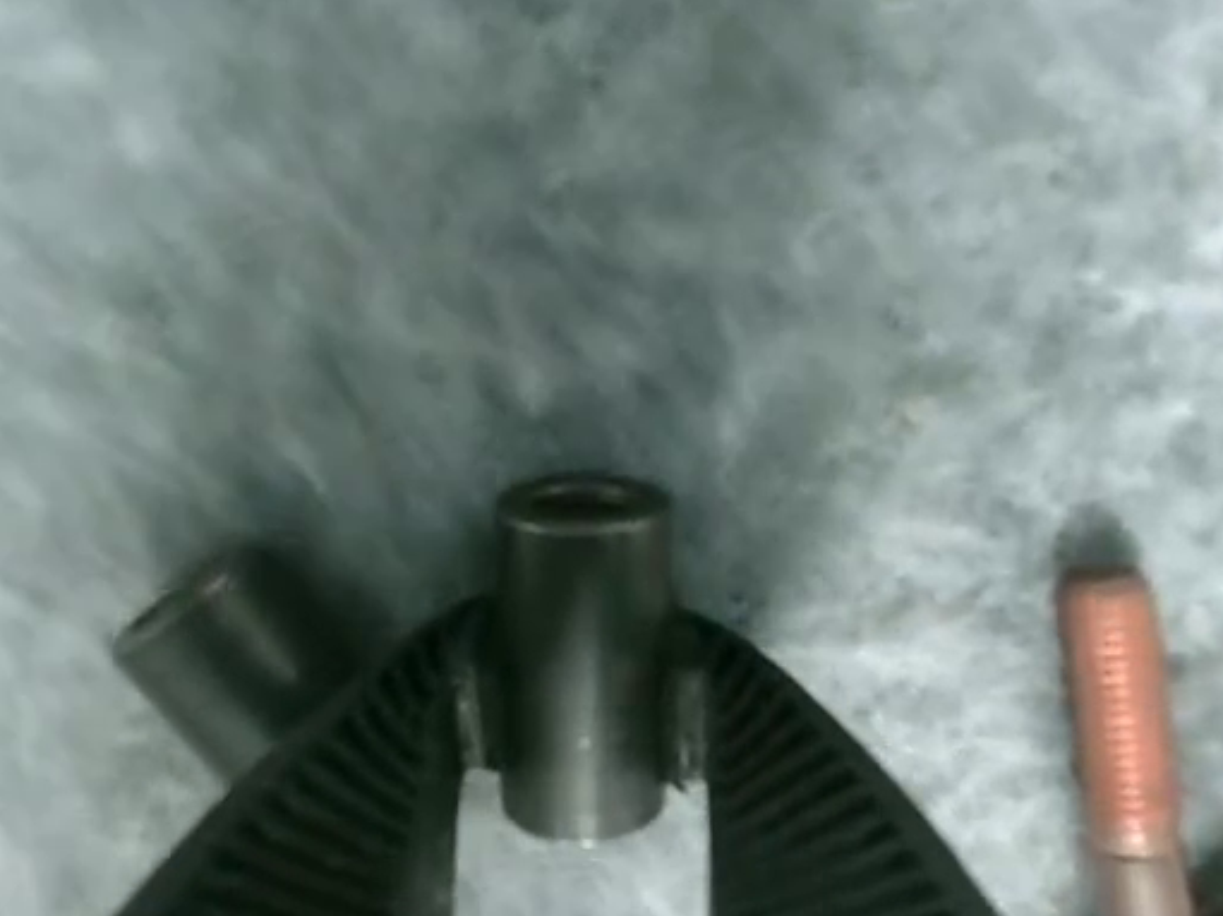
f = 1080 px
How wide is the dark upright sleeve at (x=581, y=579), for grasping purposes? My estimate is 1.9 cm.
Please estimate the real-world length of the dark upright sleeve at (x=581, y=579), taking its longest visible dimension. 3.6 cm, roughly.
Report the depth value at the copper bolt at (x=1113, y=722). It's about 11.1 cm away.
Can you tell how far the dark upright sleeve at (x=581, y=579) is from the camera? 10.0 cm.
